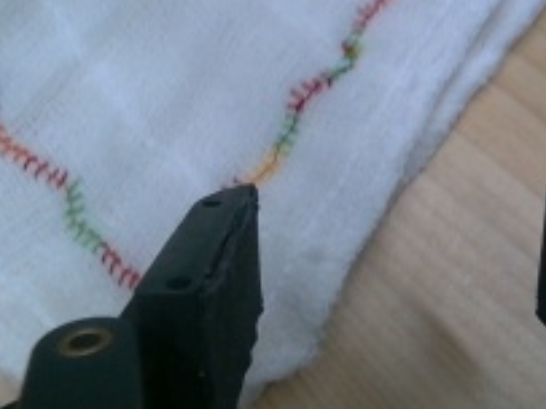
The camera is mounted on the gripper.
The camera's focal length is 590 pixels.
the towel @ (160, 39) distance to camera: 6.0 in
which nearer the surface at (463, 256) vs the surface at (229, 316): The surface at (229, 316)
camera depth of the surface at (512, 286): 5.0 in
